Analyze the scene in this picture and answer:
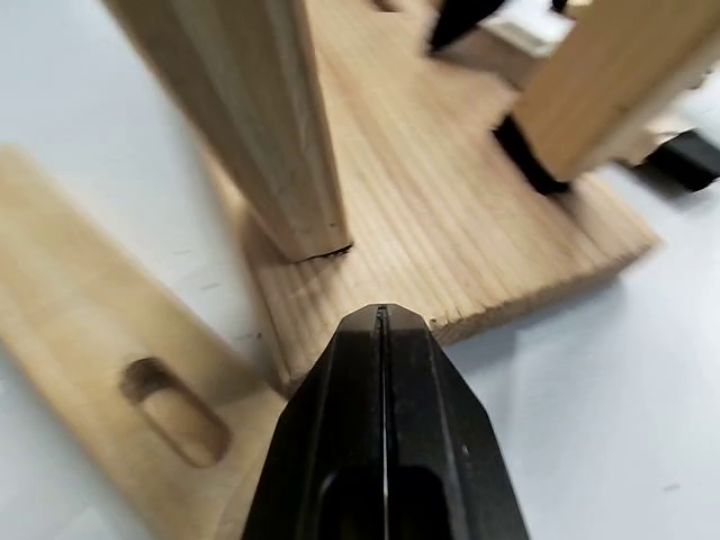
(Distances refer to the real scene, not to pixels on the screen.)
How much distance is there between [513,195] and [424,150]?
0.041 m

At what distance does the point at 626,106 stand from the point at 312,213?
0.108 meters

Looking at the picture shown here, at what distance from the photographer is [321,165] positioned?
8.2cm

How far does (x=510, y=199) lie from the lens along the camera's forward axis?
0.137 metres

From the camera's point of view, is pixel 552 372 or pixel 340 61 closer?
pixel 552 372

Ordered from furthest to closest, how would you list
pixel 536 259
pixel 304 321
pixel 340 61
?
pixel 340 61 > pixel 536 259 > pixel 304 321

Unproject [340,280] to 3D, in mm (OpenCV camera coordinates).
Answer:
(-10, -4, 109)

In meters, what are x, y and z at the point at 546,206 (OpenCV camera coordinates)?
(0.069, -0.034, 0.137)

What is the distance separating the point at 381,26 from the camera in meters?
0.190

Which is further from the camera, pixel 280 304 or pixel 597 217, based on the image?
pixel 597 217

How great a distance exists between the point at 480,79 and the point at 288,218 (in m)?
0.150

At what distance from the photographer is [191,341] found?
0.106 metres

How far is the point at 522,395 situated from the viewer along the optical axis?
12.2cm

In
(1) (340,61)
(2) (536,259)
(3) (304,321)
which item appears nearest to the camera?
(3) (304,321)

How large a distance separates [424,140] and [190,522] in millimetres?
151

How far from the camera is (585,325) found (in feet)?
0.456

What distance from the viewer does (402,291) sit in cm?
10.9

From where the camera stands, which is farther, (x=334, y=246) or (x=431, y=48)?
(x=431, y=48)

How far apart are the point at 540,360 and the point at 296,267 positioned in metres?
0.096

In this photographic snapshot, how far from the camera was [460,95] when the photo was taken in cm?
16.8

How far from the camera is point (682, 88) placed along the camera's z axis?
105 mm

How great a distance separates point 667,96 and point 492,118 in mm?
69

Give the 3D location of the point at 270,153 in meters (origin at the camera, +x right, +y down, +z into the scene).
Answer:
(-0.021, -0.029, 0.071)
